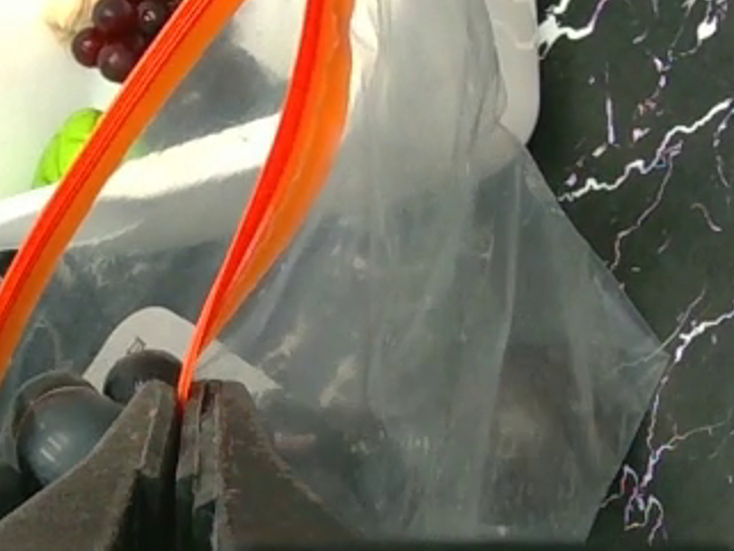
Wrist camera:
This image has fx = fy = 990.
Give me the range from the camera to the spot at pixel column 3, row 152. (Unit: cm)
48.9 cm
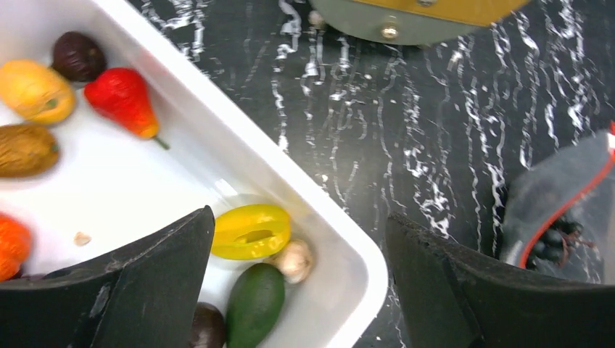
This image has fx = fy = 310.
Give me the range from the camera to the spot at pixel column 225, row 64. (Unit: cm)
38.8 cm
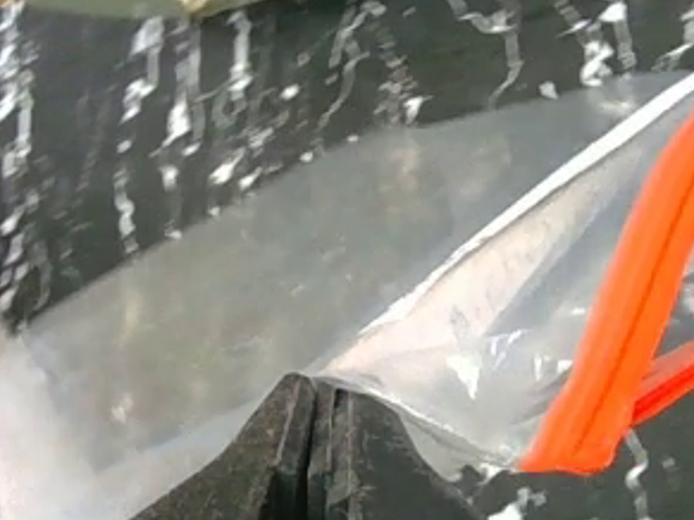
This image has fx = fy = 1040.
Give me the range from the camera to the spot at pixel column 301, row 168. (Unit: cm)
48.8 cm
